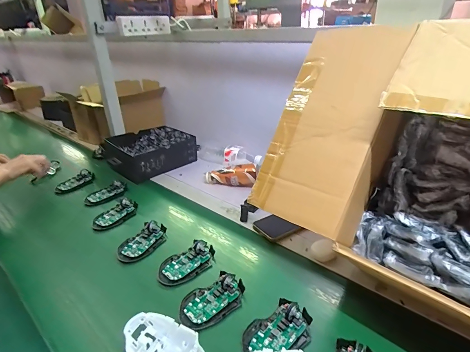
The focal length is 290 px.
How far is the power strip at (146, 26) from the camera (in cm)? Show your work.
Edges: (117, 26), (170, 25)
Real span ≈ 15.6 cm
Span in the image = sqrt((170 - 117)^2 + (26 - 25)^2) = 53 px
Distance from the camera = focal length * real span / span in the image = 290 * 15.6 / 53 = 85.4 cm
